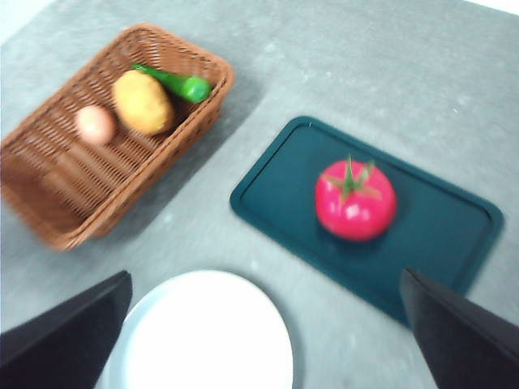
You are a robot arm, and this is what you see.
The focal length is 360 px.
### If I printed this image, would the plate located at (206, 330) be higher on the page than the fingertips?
No.

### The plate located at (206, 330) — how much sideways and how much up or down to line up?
The offset is 62 mm left and 197 mm down.

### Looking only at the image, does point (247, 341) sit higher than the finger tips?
No.

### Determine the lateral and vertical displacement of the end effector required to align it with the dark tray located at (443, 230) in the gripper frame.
To center the dark tray located at (443, 230) on the tool axis, the gripper moves 187 mm right and 104 mm down.

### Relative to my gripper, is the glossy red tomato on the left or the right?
Confirmed: right.

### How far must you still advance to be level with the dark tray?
About 241 mm, forward only.

